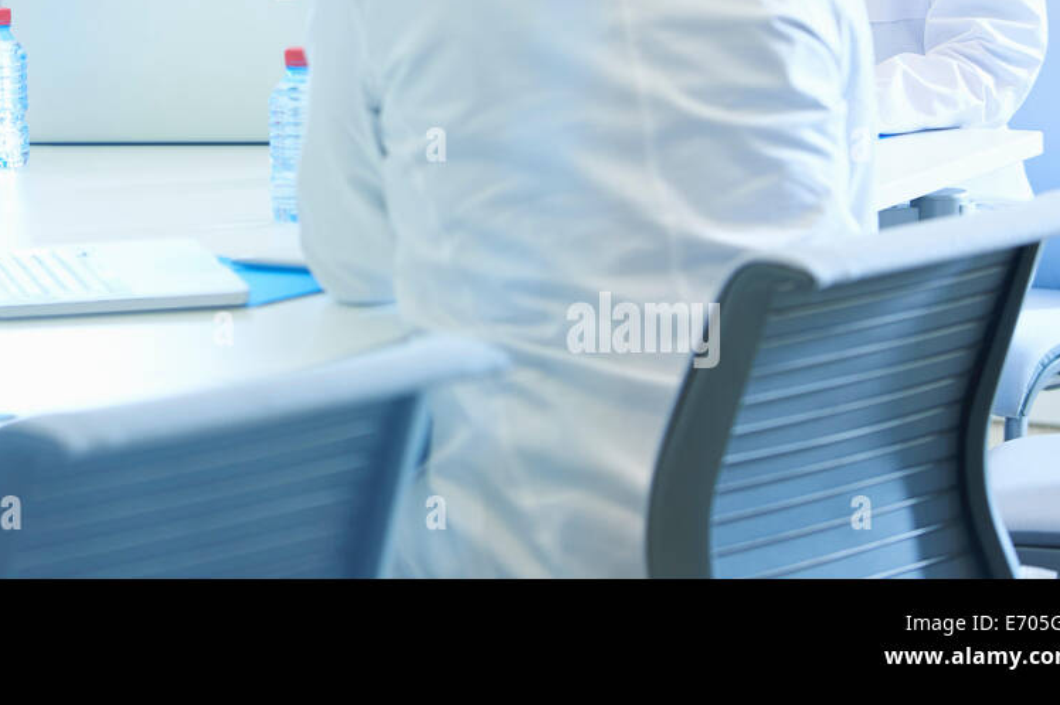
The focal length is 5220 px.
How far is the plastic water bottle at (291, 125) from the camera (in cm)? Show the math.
Endpoints: (292, 46), (281, 222)
Actual size ≈ 19.8 cm
Size in pixels = √((292 - 281)² + (222 - 46)²) = 176 px
Distance from the camera = focal length · actual size / size in pixels = 5220 · 19.8 / 176 = 587.2 cm
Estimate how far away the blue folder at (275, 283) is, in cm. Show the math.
Endpoints: (229, 263), (321, 290)
Actual size ≈ 10.1 cm
Size in pixels = √((321 - 229)² + (290 - 263)²) = 96 px
Distance from the camera = focal length · actual size / size in pixels = 5220 · 10.1 / 96 = 549.2 cm
